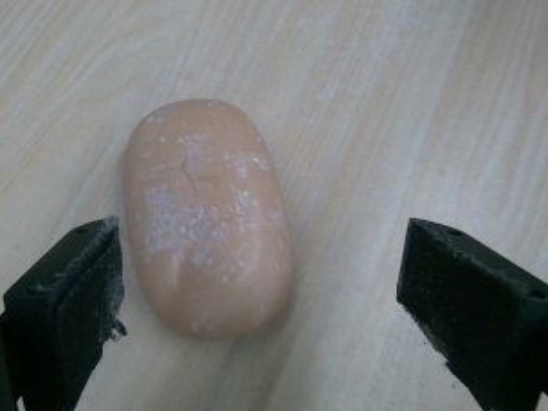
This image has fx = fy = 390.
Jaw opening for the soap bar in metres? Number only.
0.057

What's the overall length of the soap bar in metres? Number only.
0.089

